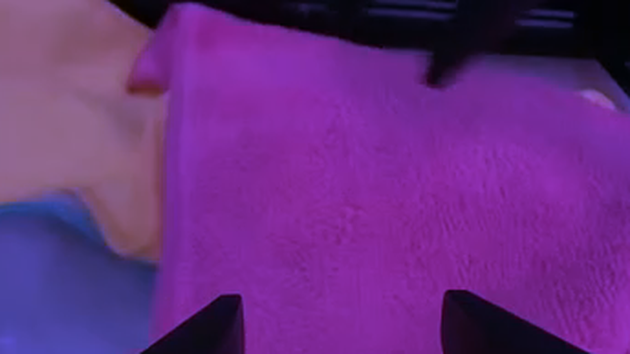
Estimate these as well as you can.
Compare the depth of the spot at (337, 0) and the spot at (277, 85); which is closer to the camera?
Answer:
the spot at (337, 0)
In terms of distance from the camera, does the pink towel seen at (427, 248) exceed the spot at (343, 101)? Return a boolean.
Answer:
false
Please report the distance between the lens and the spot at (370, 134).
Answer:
9.2 inches
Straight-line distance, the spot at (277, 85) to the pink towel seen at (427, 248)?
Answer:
3.6 inches
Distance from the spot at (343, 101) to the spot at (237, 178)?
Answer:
2.4 inches
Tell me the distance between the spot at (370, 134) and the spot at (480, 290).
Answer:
2.9 inches
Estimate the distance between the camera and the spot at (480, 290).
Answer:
7.8 inches
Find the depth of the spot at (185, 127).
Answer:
8.6 inches
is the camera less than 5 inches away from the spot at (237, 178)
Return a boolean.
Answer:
false
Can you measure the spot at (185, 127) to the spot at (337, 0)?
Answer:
2.8 inches
